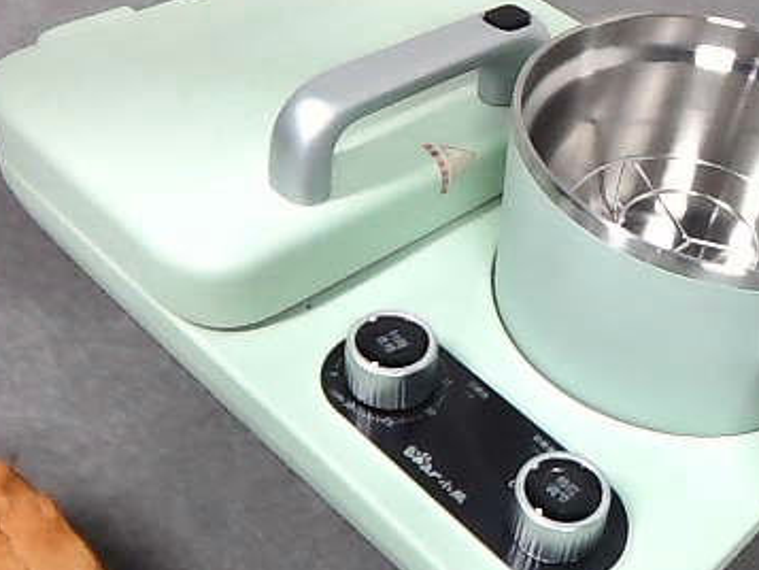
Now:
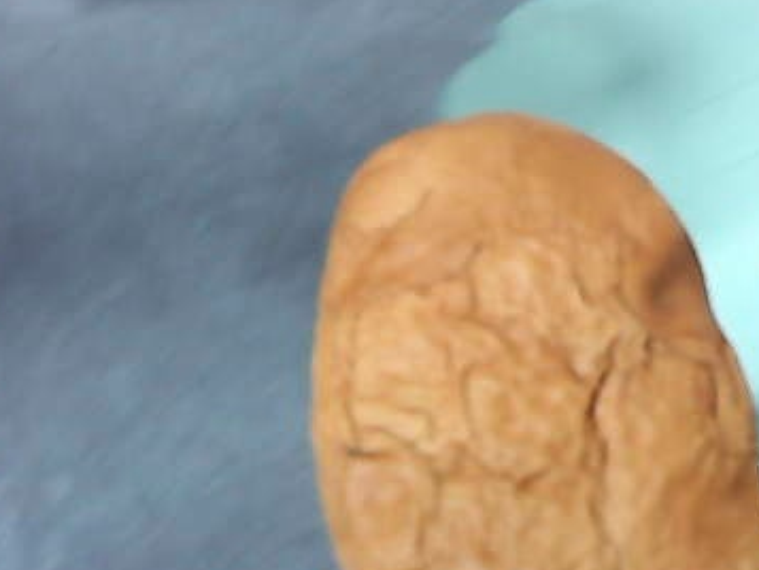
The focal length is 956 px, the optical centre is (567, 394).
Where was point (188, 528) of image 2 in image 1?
out of view
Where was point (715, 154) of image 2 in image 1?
[219, 114]
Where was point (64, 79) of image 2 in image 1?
out of view
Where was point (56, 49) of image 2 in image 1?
out of view
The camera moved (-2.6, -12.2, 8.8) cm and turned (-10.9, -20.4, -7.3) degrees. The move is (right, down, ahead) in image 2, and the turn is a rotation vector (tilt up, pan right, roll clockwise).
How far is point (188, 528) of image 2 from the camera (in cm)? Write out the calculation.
In image 1: out of view, so can't triangulate
Depth by eye ≈ 34.5 cm
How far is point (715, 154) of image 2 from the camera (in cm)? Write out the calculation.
In image 1: (219, 114)
Lens distortion: small
Corrected for the turn = (219, 114) rotated by (10.9, 20.4, 7.3) degrees = (611, -98)
Parallax in y = -98 - 154 = -252 px
Pixels from centre = -98 - 394 = -492 px
Depth = (focal length · move down - pixels from centre · move ahead) / parallax = (956 · (-12.2) - (-492) · 8.8) / (-252) = (-11663.2 - (-4329.6)) / (-252) = -7333.6 / (-252) = 29.1 cm
